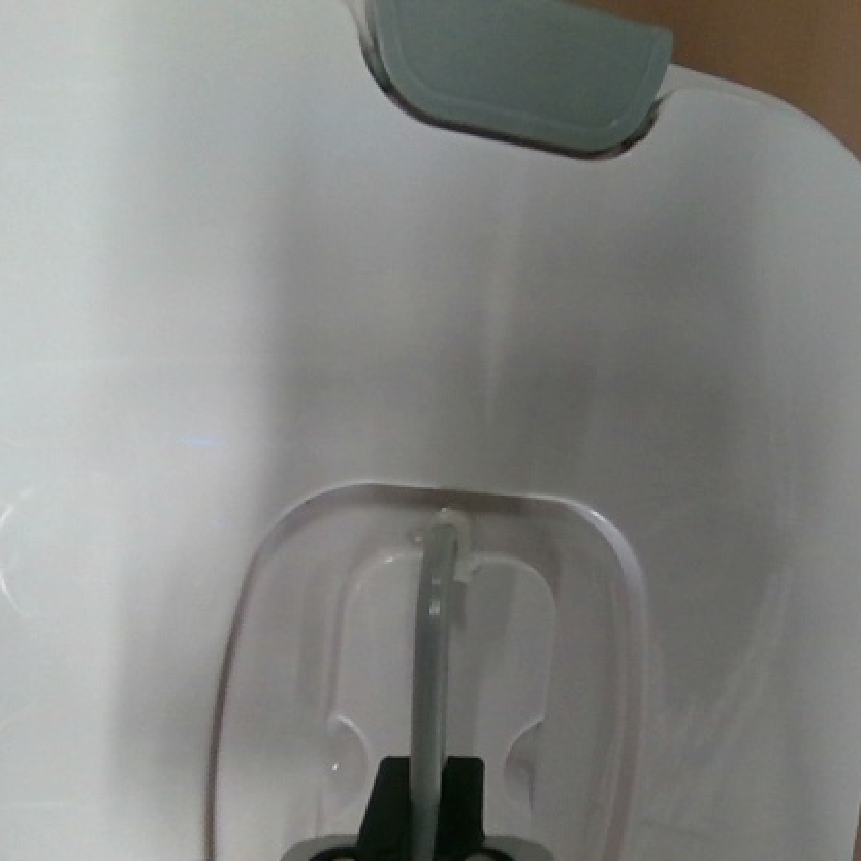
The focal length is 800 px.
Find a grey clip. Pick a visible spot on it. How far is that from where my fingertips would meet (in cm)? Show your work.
Where the fingertips would meet: at (429, 807), depth ≈ 16.4 cm
Grey clip: at (552, 73), depth ≈ 18.6 cm
Ahead = object depth - fingertip depth = 18.6 - 16.4 = 2.2 cm
Right of the fingertips ≈ 2.7 cm
Down from the fingertips ≈ -16.3 cm
Straight-line distance = √(ahead² + right² + down²) = √(2.2² + 2.7² + (-16.3)²) = 16.7 cm
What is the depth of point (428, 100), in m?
0.18
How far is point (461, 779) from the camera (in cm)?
15.0
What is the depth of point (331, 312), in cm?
18.7
